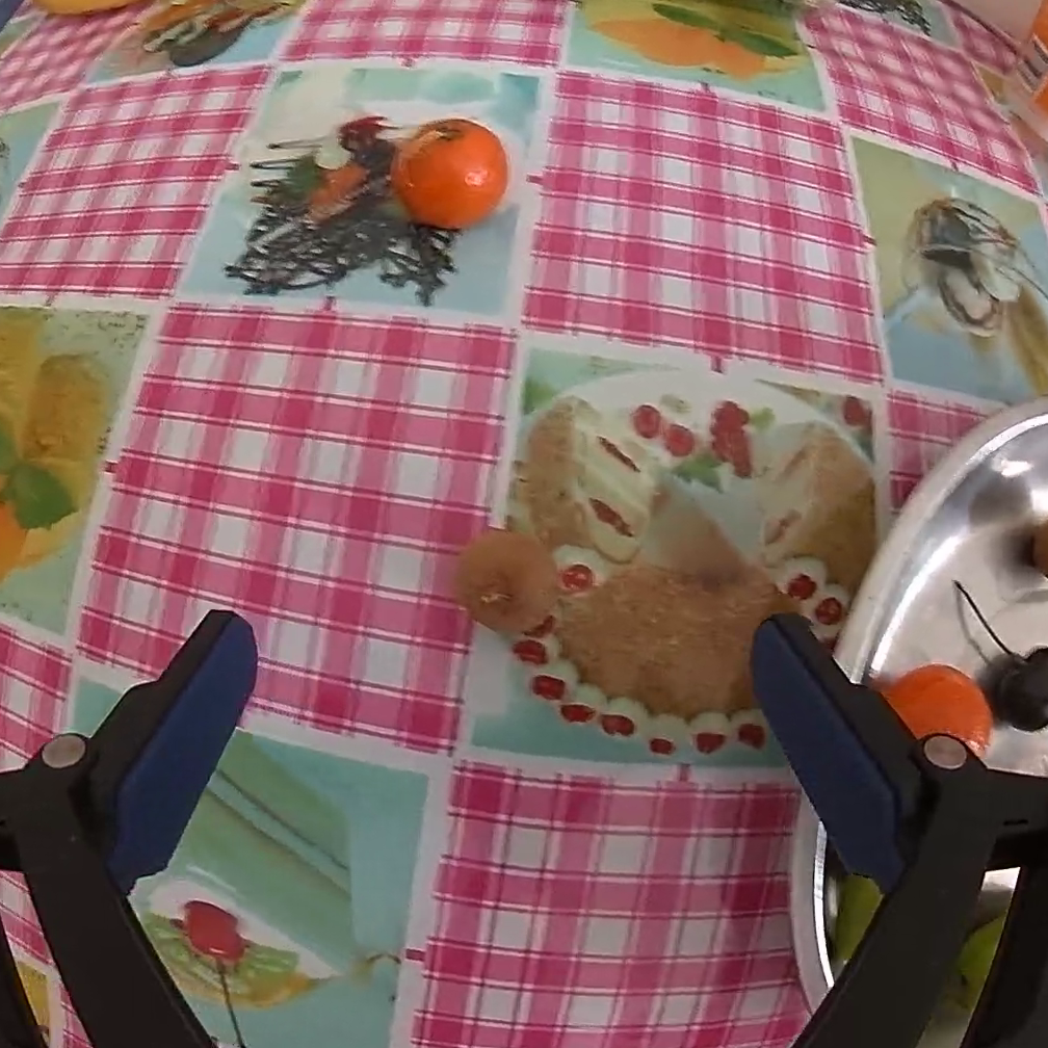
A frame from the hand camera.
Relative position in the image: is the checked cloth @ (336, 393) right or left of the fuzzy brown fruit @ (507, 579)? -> left
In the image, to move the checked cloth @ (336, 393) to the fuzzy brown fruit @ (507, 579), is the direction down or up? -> down
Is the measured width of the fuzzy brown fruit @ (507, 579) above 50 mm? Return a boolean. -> false
